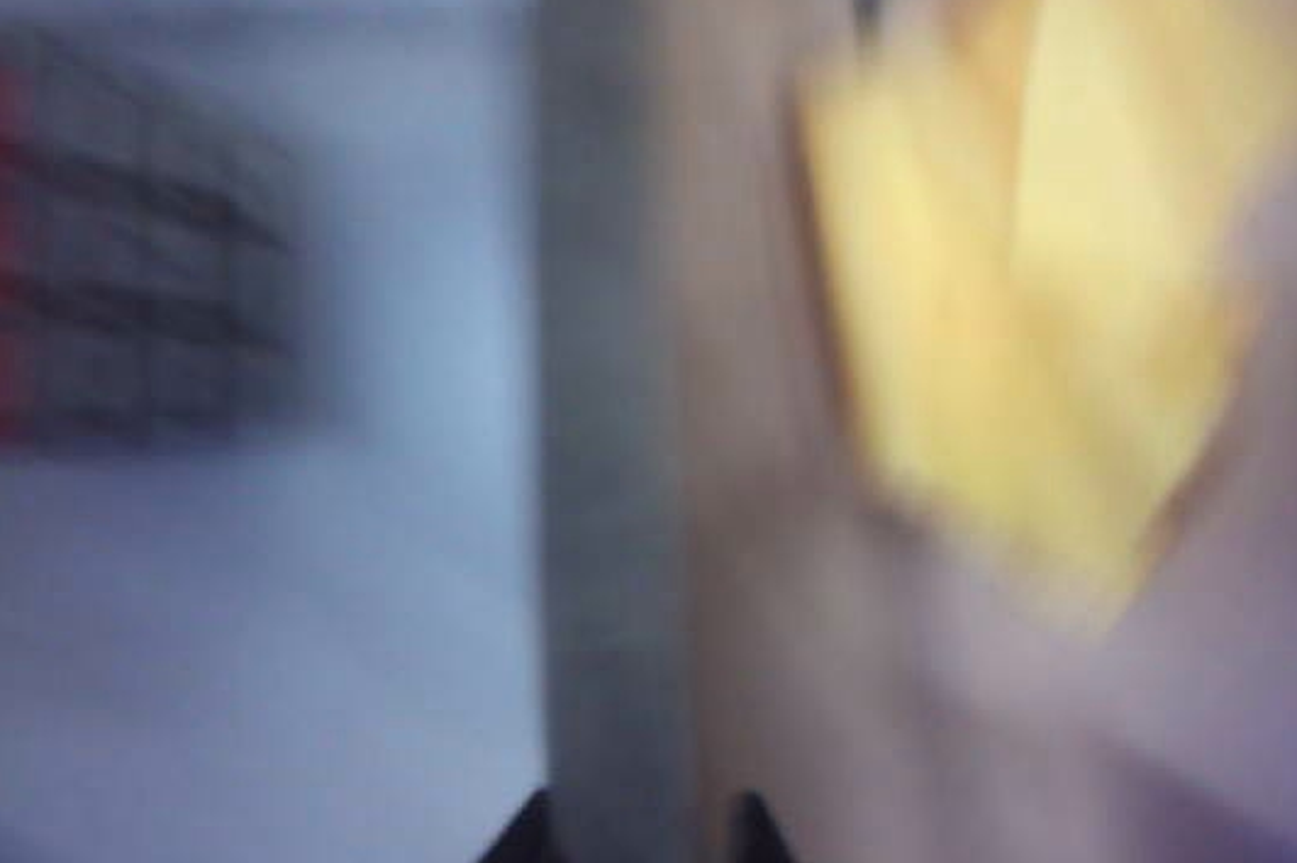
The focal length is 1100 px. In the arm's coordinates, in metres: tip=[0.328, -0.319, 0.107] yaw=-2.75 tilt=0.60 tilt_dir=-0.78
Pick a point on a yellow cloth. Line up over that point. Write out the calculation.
Yellow cloth: pixel (1078, 262)
Going straight down, the gripper lands at: (648, 804)
Gap right in the image ~ 0.036 m
Gap up in the image ~ 0.056 m
Image right, in the arm's axes = (cos(yaw), sin(yaw)) = (cos(-2.75), sin(-2.75)) = (-0.924, -0.382)
Image up, in the arm's axes = (-sin(yaw), cos(yaw)) = (0.382, -0.924)
Move = gap right * image right + gap up * image up = 0.036 * (-0.924, -0.382) + 0.056 * (0.382, -0.924) = (-0.012, -0.065) m
New position = tip + move = (0.328, -0.319) + (-0.012, -0.065) = (0.316, -0.384) m
Distance to move = sqrt((-0.012)**2 + (-0.065)**2) = 0.066 m
Lined up before the move (within 0.02 m)? 0.066 >= 0.02, so no
